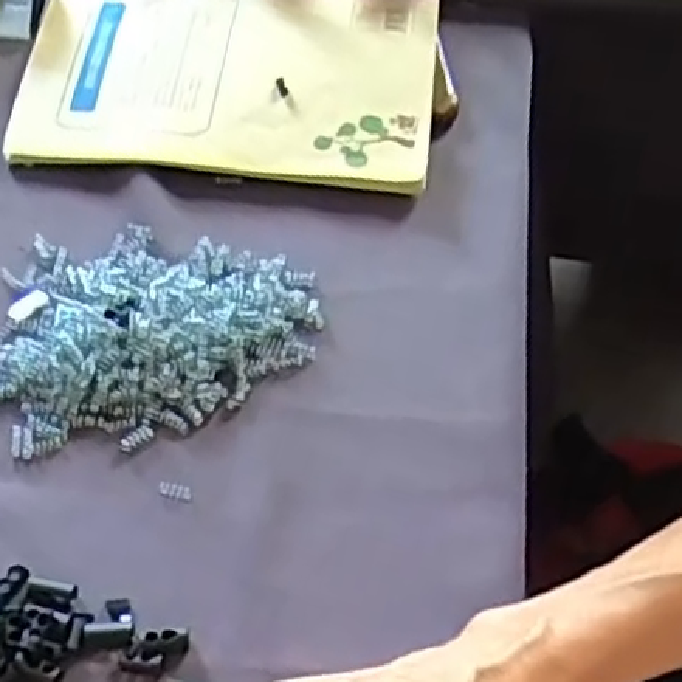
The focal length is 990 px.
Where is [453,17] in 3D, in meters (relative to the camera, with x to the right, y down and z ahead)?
(0.061, -0.176, 0.569)

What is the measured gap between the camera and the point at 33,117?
511 millimetres

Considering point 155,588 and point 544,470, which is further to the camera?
point 544,470

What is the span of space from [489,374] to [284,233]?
119 mm

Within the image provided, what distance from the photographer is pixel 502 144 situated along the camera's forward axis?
51.3 centimetres

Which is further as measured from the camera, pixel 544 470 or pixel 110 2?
pixel 544 470

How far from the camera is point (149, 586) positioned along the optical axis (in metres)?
0.373

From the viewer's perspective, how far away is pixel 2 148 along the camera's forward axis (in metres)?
0.505

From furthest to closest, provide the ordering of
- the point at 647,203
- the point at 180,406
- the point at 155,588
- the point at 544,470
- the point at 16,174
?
the point at 544,470
the point at 647,203
the point at 16,174
the point at 180,406
the point at 155,588

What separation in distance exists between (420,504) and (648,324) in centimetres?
55.7

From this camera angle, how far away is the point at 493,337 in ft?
1.461

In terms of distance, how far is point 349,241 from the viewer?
480 mm

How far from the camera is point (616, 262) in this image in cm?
80.7

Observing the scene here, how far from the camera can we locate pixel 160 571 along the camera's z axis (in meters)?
0.376

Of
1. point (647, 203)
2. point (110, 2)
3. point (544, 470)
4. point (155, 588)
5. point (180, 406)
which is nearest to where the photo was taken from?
point (155, 588)

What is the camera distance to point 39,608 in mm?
361

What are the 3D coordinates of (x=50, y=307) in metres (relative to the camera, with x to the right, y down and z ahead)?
(-0.131, -0.014, 0.446)

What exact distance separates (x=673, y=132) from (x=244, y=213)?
0.296 metres

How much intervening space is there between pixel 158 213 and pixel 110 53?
0.345 feet

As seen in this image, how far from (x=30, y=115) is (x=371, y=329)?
0.212 metres

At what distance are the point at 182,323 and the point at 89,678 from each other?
15.5 centimetres

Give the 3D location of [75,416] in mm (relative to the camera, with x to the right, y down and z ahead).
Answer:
(-113, 32, 414)

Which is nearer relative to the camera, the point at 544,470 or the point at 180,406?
the point at 180,406
